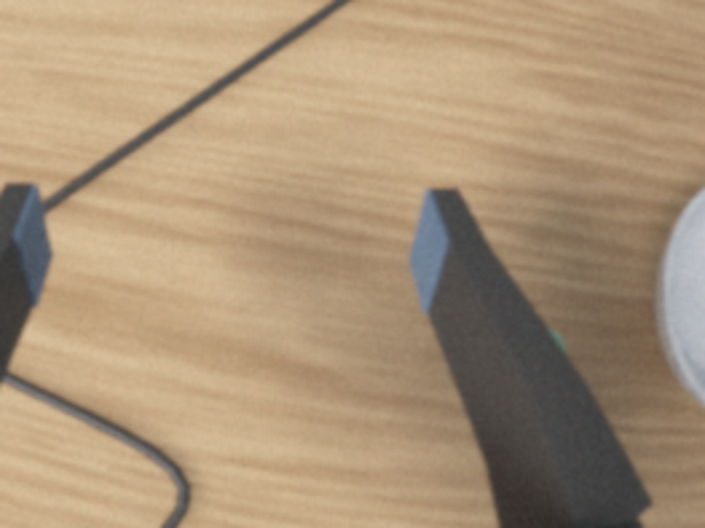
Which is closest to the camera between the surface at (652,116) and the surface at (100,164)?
surface at (100,164)
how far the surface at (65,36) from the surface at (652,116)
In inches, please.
10.9
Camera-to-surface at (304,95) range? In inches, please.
10.5
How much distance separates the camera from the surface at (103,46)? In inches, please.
10.3
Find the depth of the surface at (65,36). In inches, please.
10.3
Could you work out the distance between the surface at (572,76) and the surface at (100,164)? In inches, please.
8.3
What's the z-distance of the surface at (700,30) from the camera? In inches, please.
11.7
